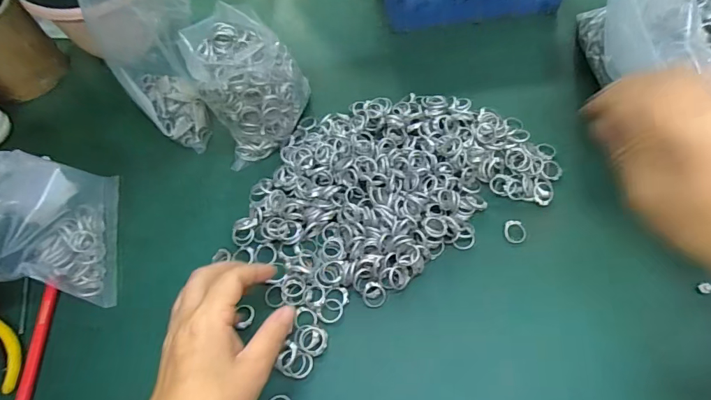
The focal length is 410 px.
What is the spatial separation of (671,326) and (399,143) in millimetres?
283

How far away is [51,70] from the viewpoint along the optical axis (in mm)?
537

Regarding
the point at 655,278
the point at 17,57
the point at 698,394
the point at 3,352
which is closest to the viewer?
the point at 698,394

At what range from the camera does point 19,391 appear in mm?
340

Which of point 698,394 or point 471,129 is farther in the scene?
point 471,129

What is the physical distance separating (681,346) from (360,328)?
0.821 ft

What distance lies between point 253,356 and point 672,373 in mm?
311

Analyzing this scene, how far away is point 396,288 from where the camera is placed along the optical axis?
0.35m

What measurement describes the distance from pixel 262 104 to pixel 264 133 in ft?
0.11

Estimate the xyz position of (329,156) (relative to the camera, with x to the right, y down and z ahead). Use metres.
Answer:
(-0.025, -0.043, 0.414)

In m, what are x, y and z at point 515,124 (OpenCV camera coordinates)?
(0.173, -0.081, 0.443)

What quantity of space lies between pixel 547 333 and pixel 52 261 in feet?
1.42

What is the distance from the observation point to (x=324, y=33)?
581 millimetres

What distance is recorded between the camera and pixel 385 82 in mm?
526

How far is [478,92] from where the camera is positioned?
50.6cm

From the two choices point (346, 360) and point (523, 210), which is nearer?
point (346, 360)

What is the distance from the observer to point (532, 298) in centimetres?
34.9

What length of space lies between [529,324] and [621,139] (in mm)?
175

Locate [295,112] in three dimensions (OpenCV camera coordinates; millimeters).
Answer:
(-61, -90, 436)

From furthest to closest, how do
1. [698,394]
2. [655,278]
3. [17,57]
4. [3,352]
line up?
[17,57] > [3,352] > [655,278] > [698,394]

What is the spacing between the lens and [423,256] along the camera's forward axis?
367mm

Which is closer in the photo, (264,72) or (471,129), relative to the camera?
(264,72)

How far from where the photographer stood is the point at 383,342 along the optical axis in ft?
1.12
